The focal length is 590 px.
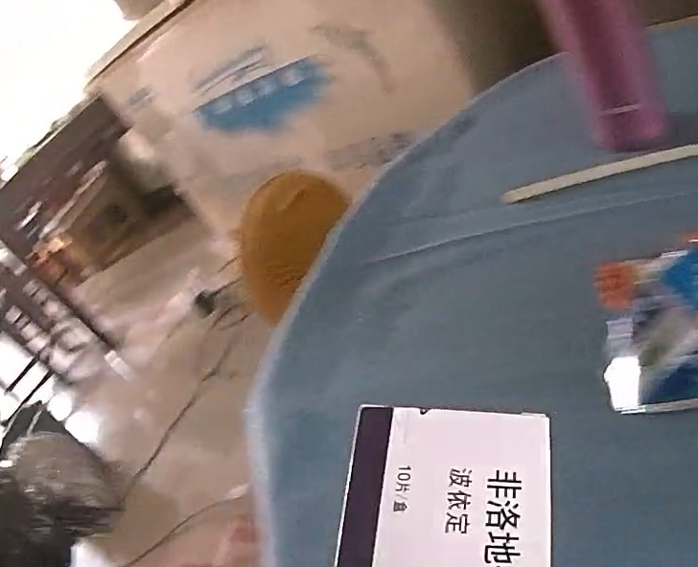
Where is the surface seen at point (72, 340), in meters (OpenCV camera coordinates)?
(-1.327, 0.201, 2.597)

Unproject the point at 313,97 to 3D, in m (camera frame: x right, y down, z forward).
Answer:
(-0.086, -0.414, 1.250)

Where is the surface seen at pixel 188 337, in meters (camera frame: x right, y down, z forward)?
(-0.538, 0.162, 1.919)

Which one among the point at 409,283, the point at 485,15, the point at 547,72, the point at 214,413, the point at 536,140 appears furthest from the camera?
the point at 214,413

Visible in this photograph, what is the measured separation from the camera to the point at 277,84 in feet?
4.160

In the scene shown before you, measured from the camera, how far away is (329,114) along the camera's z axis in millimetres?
1268

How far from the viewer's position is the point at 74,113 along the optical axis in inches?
89.26

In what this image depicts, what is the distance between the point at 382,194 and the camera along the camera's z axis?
1.715ft

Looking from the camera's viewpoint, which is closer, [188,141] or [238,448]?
[238,448]

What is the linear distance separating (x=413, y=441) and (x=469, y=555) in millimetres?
31

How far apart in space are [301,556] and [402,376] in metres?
0.120

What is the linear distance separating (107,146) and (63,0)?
34.02 inches

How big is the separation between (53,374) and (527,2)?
2148 mm

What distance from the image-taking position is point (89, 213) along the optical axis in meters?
3.097

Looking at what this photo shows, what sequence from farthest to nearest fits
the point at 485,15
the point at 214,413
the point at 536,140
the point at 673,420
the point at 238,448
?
the point at 214,413 → the point at 238,448 → the point at 485,15 → the point at 536,140 → the point at 673,420

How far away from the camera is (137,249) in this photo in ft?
9.827

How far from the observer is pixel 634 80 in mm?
380

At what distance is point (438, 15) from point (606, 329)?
33.09 inches

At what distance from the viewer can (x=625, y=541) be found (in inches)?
7.96

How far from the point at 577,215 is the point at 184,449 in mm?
1337

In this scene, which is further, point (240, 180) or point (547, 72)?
point (240, 180)

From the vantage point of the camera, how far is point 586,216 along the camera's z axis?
0.371m

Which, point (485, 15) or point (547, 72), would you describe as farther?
point (485, 15)
